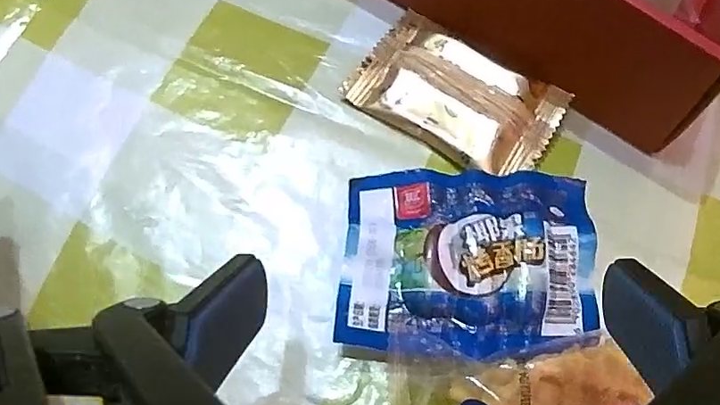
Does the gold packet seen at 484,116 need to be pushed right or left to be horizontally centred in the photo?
Left
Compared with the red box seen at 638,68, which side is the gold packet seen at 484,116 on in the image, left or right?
Left
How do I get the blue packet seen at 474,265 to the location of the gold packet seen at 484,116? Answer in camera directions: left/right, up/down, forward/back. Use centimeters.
Right: 0.6 centimeters; up: 4.9 centimeters; forward: 3.5 centimeters
